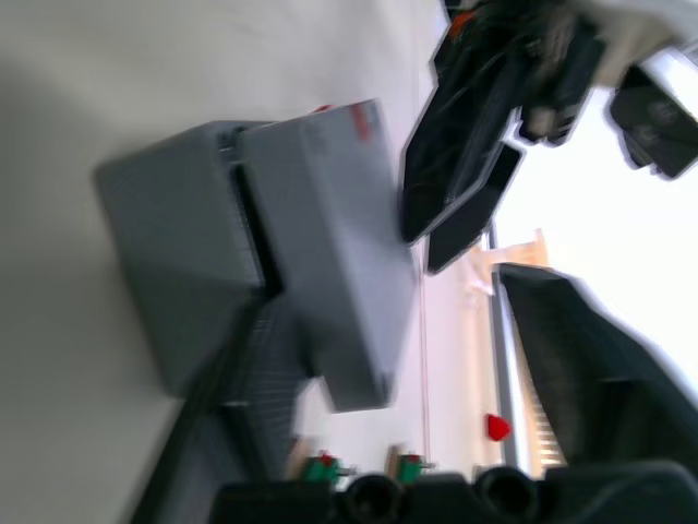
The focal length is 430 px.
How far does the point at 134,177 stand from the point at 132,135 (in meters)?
0.021

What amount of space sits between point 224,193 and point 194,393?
0.139 ft

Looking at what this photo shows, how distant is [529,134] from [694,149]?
55 millimetres

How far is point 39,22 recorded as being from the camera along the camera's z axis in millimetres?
93

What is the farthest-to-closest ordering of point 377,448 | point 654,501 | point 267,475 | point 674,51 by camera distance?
point 377,448 → point 674,51 → point 267,475 → point 654,501

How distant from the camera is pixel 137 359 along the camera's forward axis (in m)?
0.106

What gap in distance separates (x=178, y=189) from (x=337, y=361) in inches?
2.06

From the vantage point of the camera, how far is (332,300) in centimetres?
9.4

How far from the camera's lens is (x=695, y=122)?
14.3cm

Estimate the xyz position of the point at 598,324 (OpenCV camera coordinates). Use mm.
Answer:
(43, 11, 73)

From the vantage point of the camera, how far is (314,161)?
8.9cm

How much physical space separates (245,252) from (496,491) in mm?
65

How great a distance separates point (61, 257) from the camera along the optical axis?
0.092 metres

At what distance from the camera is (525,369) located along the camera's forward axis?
88 millimetres

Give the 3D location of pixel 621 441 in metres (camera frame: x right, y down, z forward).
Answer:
(0.043, 0.029, 0.067)

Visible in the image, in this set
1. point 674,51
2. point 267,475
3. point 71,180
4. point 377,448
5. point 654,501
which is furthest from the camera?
point 377,448

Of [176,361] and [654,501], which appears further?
[176,361]

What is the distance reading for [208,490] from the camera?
0.201 ft

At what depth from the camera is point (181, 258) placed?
98mm

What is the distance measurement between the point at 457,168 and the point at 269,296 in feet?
0.221

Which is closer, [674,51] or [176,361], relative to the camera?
[176,361]

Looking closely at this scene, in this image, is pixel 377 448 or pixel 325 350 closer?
pixel 325 350

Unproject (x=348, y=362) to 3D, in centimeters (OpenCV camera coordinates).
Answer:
(0.0, 2.4, 9.7)
